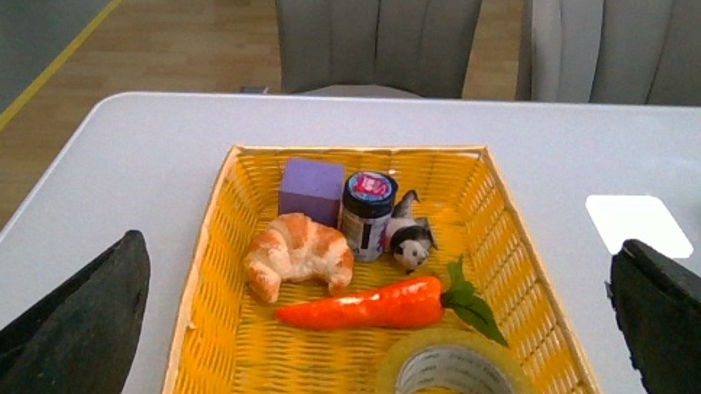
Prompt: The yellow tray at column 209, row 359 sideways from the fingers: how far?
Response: 9.1 centimeters to the left or so.

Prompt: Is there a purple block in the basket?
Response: Yes, there is.

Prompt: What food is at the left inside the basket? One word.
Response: Croissant

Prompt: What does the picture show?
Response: A yellow woven basket on a white table holds several items, including a purple block, a jar with a dark lid and a roll of tape, with dark gripper fingers at the edges of the view.

